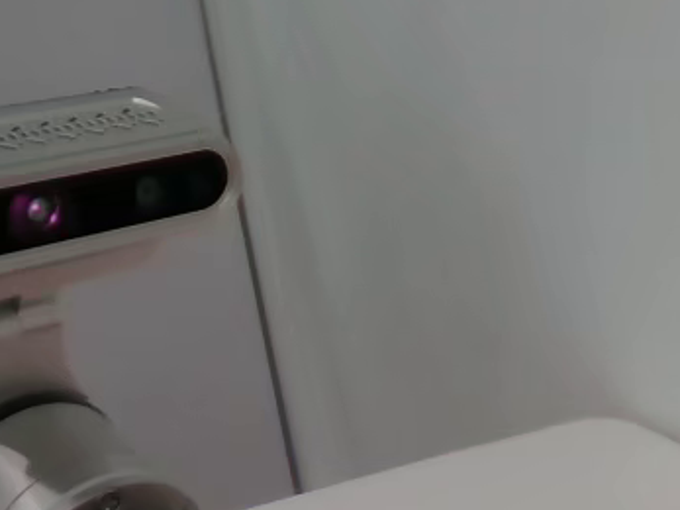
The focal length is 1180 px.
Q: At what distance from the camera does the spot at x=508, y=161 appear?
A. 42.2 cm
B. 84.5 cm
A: B.
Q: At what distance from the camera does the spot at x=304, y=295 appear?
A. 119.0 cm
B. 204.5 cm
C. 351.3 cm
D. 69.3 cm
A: A.
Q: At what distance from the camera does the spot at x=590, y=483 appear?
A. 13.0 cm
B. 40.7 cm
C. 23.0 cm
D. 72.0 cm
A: D.
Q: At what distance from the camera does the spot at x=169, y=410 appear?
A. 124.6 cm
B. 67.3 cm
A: A.
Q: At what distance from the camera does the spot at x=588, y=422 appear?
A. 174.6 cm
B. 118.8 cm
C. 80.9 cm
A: C.
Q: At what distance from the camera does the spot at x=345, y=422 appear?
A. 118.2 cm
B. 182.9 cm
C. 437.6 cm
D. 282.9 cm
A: A.
